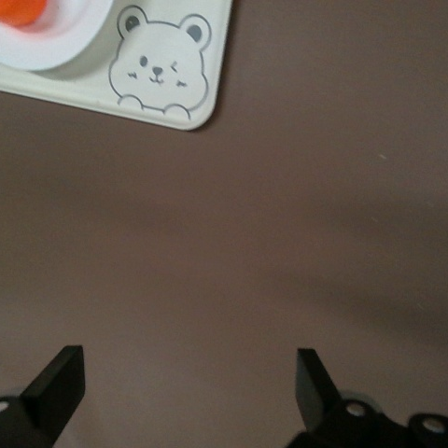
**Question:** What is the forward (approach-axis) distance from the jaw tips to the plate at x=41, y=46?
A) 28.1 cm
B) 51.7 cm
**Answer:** A

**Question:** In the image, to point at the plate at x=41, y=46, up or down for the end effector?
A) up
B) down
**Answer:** A

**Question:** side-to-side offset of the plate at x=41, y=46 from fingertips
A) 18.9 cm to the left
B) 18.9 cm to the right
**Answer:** A

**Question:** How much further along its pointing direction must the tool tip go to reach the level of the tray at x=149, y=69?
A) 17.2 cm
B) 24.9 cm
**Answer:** B

